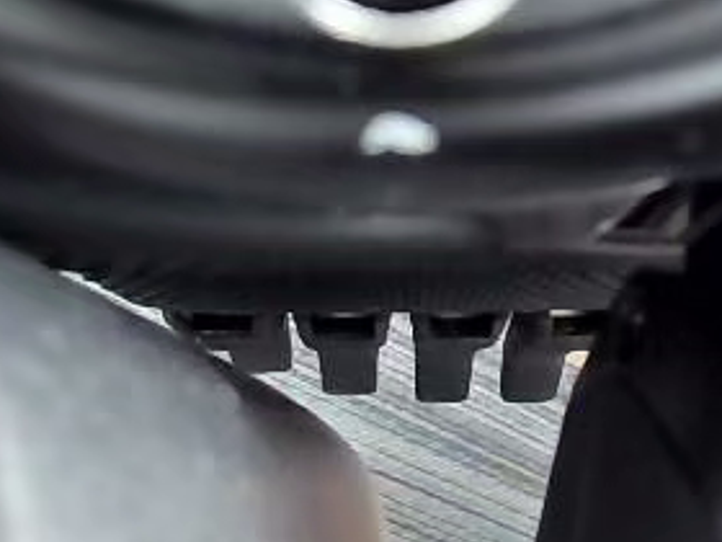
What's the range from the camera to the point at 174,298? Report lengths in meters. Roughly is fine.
0.09 meters
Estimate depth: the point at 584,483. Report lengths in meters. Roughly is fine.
0.06 meters
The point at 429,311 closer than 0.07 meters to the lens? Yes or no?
no
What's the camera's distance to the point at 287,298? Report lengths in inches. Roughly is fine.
3 inches
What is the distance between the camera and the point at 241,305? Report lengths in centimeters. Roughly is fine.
9 centimeters
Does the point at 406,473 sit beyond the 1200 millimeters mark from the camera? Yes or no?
no
